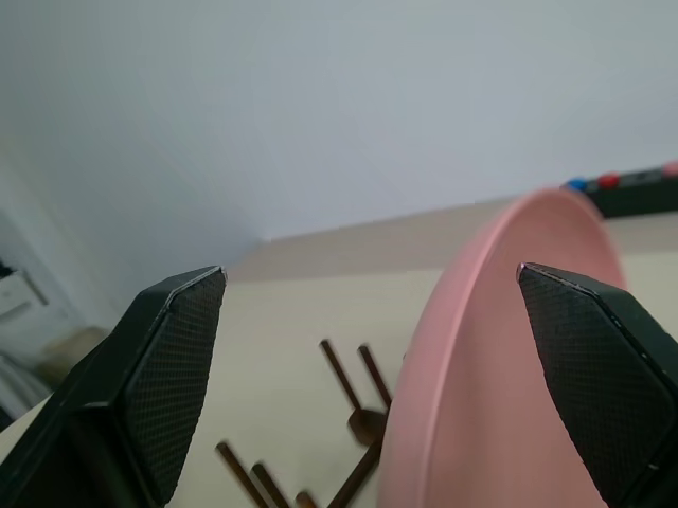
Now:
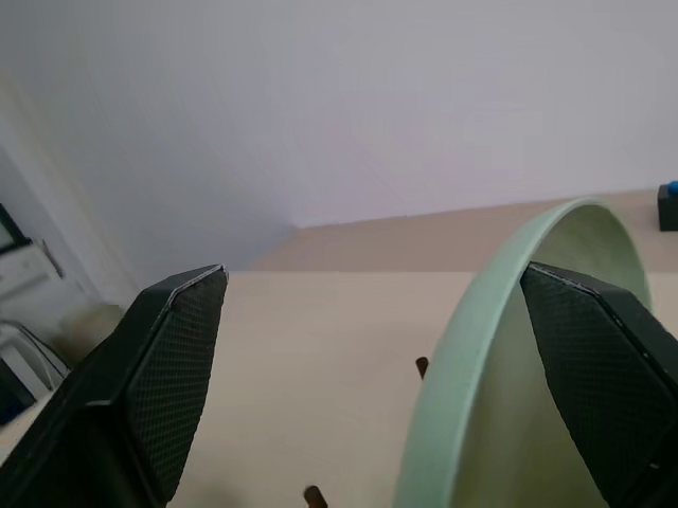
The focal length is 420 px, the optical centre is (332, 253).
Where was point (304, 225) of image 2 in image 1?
[270, 239]
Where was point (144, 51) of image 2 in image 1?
[108, 84]
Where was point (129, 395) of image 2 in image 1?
on the gripper
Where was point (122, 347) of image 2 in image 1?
on the gripper
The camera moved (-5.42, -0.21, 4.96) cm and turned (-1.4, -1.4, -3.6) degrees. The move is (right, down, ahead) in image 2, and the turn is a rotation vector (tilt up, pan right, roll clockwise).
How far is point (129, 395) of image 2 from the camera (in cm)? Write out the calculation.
Same point in image 1: it moves with the camera, so can't triangulate
Estimated depth ~ 5.7 cm
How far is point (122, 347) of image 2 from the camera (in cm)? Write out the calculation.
Same point in image 1: it moves with the camera, so can't triangulate
Estimated depth ~ 6.2 cm
